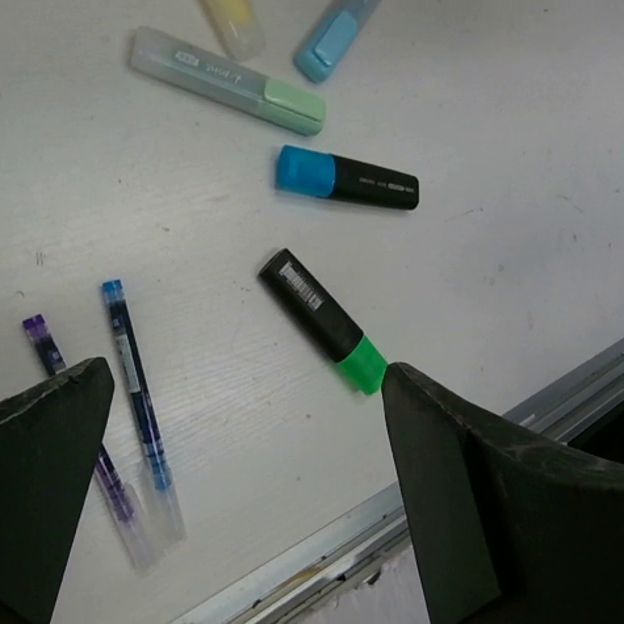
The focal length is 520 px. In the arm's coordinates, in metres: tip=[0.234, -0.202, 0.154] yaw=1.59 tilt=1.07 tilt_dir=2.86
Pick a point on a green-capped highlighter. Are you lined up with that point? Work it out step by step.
Green-capped highlighter: at (170, 59)
Going straight down, the gripper lands at: (132, 370)
Offset right in the picture ~ 0.010 m
Offset up in the picture ~ 0.164 m
Picture right, in the arm's axes = (cos(yaw), sin(yaw)) = (cos(1.59), sin(1.59)) = (-0.019, 1.000)
Picture up, in the arm's axes = (-sin(yaw), cos(yaw)) = (-1.000, -0.019)
Move = offset right * picture right + offset up * picture up = 0.010 * (-0.019, 1.000) + 0.164 * (-1.000, -0.019) = (-0.164, 0.007) m
Goal = tip + move = (0.234, -0.202) + (-0.164, 0.007) = (0.070, -0.195) m
Distance to move = sqrt((-0.164)**2 + 0.007**2) = 0.164 m
Lined up (within 0.02 m)? 0.164 >= 0.02, so no
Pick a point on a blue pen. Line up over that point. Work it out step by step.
Blue pen: at (327, 45)
Going straight down, the gripper lands at: (132, 370)
Offset right in the picture ~ 0.107 m
Offset up in the picture ~ 0.197 m
Picture right, in the arm's axes = (cos(yaw), sin(yaw)) = (cos(1.59), sin(1.59)) = (-0.019, 1.000)
Picture up, in the arm's axes = (-sin(yaw), cos(yaw)) = (-1.000, -0.019)
Move = offset right * picture right + offset up * picture up = 0.107 * (-0.019, 1.000) + 0.197 * (-1.000, -0.019) = (-0.199, 0.103) m
Goal = tip + move = (0.234, -0.202) + (-0.199, 0.103) = (0.035, -0.099) m
Distance to move = sqrt((-0.199)**2 + 0.103**2) = 0.224 m
Lined up before moving (within 0.02 m)? 0.224 >= 0.02, so no
